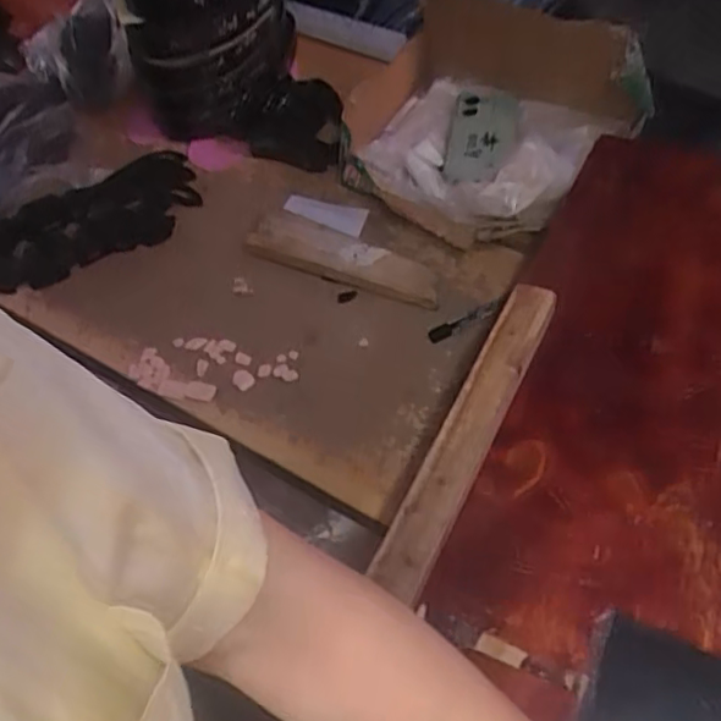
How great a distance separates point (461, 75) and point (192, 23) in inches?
14.13

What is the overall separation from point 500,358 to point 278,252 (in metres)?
0.396

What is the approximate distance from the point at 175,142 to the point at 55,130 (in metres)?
0.167

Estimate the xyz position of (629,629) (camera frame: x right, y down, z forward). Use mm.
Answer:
(164, 164, 460)

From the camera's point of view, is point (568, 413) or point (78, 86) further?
point (78, 86)

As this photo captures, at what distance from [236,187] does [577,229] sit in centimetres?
43.6

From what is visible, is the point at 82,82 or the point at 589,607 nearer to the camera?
the point at 589,607

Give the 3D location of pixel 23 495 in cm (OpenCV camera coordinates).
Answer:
(-10.2, 4.1, 22.8)

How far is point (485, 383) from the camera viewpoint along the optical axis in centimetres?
55.1

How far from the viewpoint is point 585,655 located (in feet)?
1.495

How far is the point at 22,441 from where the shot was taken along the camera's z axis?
0.228m

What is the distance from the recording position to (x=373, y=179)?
35.60 inches

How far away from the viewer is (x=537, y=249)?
2.684 feet

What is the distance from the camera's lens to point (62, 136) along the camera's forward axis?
40.19 inches

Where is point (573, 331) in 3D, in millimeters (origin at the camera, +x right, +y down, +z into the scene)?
(171, -23, 605)

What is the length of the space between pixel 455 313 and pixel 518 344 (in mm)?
261

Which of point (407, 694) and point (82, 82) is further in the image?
point (82, 82)

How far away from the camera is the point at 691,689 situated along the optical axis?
43.7cm

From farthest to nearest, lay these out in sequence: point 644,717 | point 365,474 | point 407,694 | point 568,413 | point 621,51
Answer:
point 621,51
point 365,474
point 568,413
point 644,717
point 407,694

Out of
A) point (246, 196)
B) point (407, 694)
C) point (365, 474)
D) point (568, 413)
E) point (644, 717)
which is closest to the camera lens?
point (407, 694)

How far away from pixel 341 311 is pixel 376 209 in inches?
6.14

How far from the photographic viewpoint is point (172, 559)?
27.7cm

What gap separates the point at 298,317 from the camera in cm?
84.6
